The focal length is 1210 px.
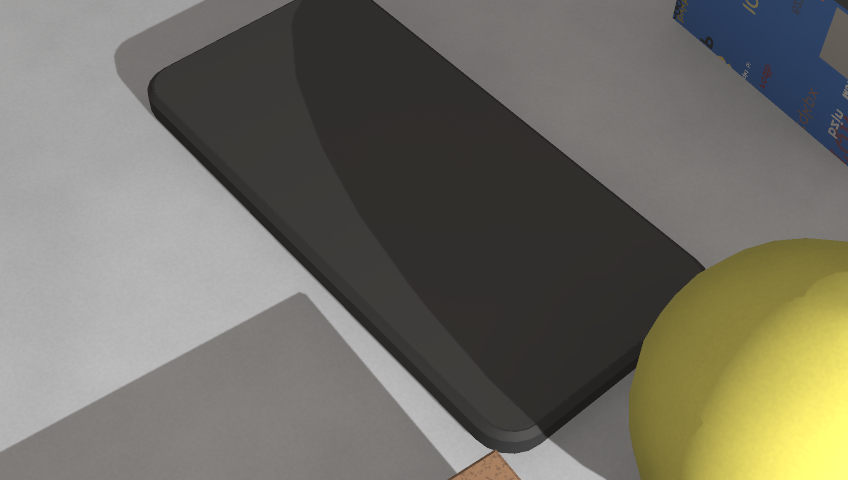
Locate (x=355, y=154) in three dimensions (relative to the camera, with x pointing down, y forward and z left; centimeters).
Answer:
(-2.1, 29.9, 1.7)

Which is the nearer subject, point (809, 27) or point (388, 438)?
point (388, 438)

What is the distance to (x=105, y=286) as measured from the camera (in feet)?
0.927

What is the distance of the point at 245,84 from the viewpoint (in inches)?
12.34

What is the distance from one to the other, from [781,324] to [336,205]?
121mm

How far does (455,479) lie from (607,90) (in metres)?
0.140

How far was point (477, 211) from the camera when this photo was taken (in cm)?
28.8

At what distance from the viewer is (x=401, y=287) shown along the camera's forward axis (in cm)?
27.3

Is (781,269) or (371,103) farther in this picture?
(371,103)

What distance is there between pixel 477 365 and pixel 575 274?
3.4 cm

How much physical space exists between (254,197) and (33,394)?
68 mm

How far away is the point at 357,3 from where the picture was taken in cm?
33.4

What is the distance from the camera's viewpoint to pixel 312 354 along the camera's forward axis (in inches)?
10.69

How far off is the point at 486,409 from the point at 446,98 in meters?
0.093

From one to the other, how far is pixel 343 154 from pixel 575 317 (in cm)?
7.2

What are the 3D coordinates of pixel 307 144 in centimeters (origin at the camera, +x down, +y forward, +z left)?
(-2.4, 30.1, 2.9)

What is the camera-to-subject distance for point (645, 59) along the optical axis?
1.095ft

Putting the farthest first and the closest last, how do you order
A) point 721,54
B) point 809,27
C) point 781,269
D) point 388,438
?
point 721,54
point 809,27
point 388,438
point 781,269

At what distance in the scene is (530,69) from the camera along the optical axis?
33.1 centimetres

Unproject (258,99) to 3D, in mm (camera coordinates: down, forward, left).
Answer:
(-36, 310, 43)

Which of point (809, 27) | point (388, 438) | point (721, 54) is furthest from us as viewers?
point (721, 54)

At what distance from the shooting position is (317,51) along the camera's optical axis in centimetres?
32.2
